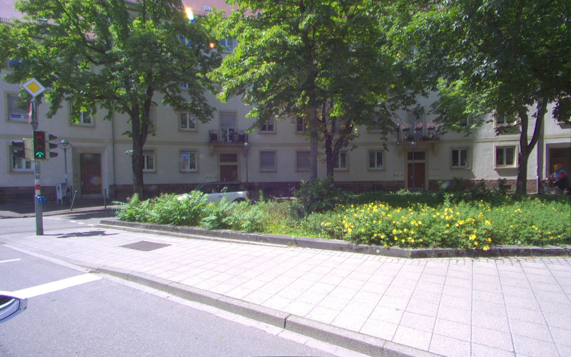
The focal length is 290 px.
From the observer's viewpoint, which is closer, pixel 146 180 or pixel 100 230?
pixel 100 230

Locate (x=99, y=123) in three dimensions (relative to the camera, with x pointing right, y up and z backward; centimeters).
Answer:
(-1281, 399, -2009)

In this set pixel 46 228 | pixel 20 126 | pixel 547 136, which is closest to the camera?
pixel 46 228

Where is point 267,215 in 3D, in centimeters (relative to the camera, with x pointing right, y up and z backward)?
(-54, -89, -863)

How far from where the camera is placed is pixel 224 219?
24.9 ft

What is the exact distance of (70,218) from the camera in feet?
39.5

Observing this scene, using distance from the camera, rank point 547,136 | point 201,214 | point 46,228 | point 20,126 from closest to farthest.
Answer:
point 201,214 → point 46,228 → point 20,126 → point 547,136

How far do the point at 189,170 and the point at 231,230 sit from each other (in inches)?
660

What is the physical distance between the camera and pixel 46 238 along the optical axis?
26.9 feet

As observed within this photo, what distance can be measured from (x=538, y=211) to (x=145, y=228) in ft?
31.9

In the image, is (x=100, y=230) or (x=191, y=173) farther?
(x=191, y=173)

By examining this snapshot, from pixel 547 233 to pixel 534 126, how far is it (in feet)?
71.6

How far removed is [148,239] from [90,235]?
2.23 meters

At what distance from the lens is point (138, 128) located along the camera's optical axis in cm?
1769

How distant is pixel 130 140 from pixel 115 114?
3.89 metres

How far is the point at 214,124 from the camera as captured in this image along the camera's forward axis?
22997mm

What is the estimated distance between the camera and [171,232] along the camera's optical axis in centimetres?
797

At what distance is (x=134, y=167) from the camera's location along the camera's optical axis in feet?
58.7

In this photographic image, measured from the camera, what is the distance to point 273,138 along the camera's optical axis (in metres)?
24.0

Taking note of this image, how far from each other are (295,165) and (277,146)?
6.86 ft

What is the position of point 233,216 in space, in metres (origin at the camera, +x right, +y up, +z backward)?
(-1.34, -0.81, -7.46)

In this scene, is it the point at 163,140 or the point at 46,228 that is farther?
the point at 163,140

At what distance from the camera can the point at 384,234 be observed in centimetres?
514
